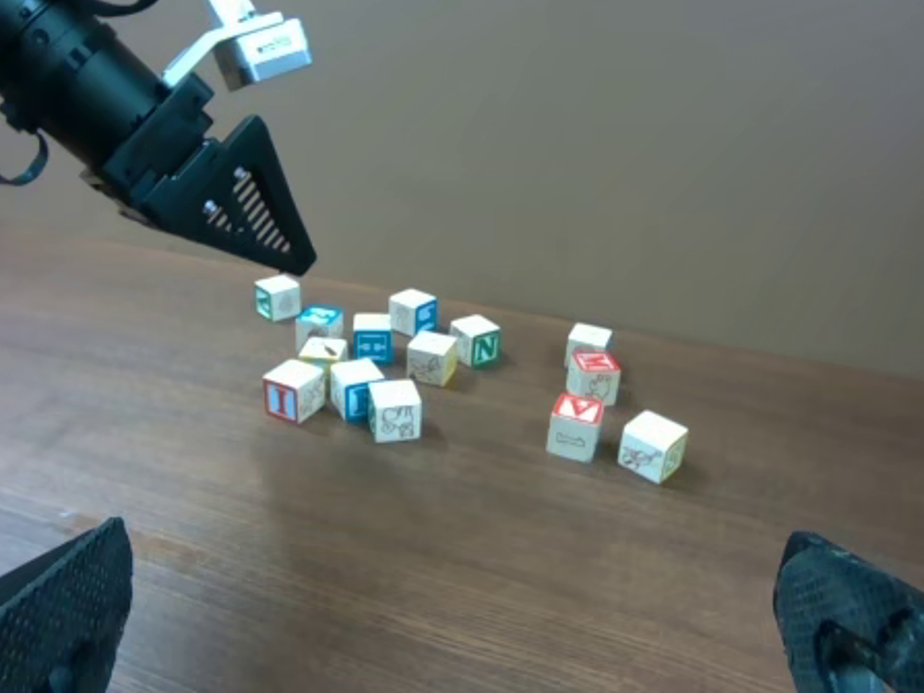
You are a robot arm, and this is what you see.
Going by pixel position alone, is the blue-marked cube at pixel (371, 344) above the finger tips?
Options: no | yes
yes
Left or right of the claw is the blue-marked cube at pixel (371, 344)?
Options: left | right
left
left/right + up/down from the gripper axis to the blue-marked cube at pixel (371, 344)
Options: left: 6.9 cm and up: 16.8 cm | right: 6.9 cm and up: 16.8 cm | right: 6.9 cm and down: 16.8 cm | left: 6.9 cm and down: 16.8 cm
left: 6.9 cm and down: 16.8 cm
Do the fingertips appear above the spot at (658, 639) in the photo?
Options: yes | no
yes
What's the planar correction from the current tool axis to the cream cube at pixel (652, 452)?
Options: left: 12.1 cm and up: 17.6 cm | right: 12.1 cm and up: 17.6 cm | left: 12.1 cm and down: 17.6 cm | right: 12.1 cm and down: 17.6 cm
right: 12.1 cm and down: 17.6 cm
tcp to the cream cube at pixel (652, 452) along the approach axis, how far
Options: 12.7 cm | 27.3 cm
27.3 cm
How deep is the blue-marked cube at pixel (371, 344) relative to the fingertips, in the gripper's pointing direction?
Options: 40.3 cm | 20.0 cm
40.3 cm
